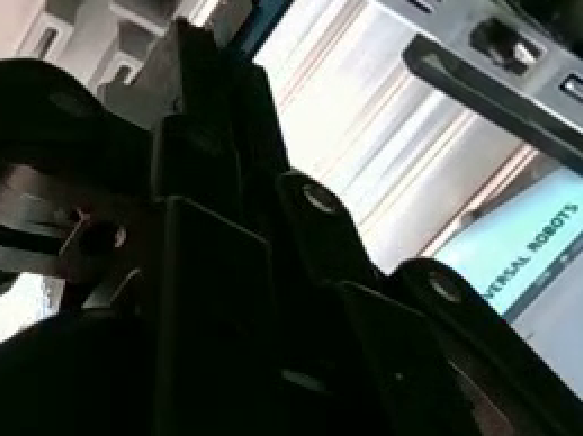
Operator: Guess how far the surface at [365, 113] is from the lens.
[1] 44.1 cm [2] 72.6 cm [3] 26.7 cm [4] 119.7 cm
Robot: 1
Operator: Next: the surface at [350, 151] or the surface at [95, 84], which is closer to the camera?
[1] the surface at [350, 151] [2] the surface at [95, 84]
Robot: 2
Operator: How far into the scene is the surface at [451, 34], counting from the camera?
[1] 15.8 cm [2] 23.3 cm [3] 34.4 cm
Robot: 2
Operator: Tell me how far it is between the surface at [208, 158] and the surface at [95, 84].
[1] 52.5 cm [2] 28.3 cm
Robot: 2
Operator: How far off is the surface at [208, 158] from whoever took this picture?
[1] 6.3 cm [2] 12.1 cm
Robot: 2
Operator: Where along the depth axis is the surface at [163, 322], counting from the camera?
[1] 4.1 cm [2] 8.4 cm
Robot: 2
